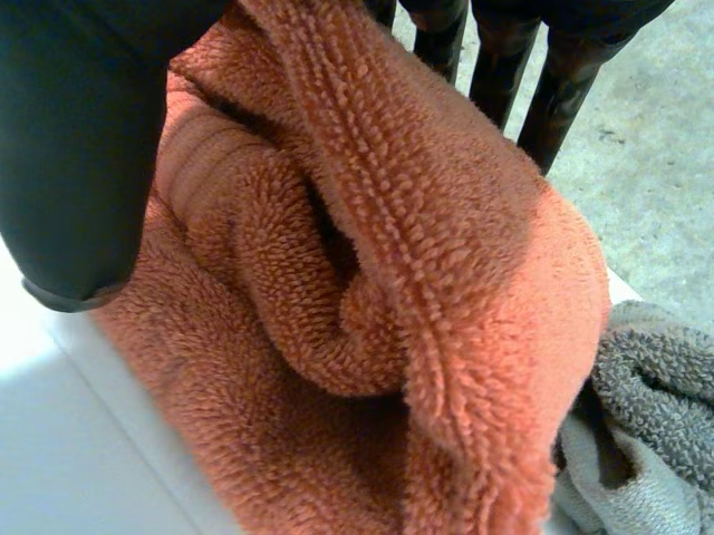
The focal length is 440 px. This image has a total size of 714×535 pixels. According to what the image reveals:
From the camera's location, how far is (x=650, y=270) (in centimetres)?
50.7

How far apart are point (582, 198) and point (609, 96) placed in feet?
0.38

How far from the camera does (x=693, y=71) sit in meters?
0.45

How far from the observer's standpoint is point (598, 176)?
1.671 feet

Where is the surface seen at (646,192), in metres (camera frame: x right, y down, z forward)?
(0.330, -0.081, 0.491)

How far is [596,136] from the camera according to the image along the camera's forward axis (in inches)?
19.71

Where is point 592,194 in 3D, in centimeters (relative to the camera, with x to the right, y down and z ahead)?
(28.4, -8.2, 51.7)

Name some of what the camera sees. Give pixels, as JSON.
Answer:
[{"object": "orange cloth", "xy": [491, 334]}, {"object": "towel", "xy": [334, 336]}]

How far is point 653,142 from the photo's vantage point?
47.6 centimetres

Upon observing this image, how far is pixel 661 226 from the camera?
0.49 metres

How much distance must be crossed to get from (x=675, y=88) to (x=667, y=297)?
9.03 inches

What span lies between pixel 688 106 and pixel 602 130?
0.260 feet

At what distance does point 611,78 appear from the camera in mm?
480

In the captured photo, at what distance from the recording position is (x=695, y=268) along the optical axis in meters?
0.49
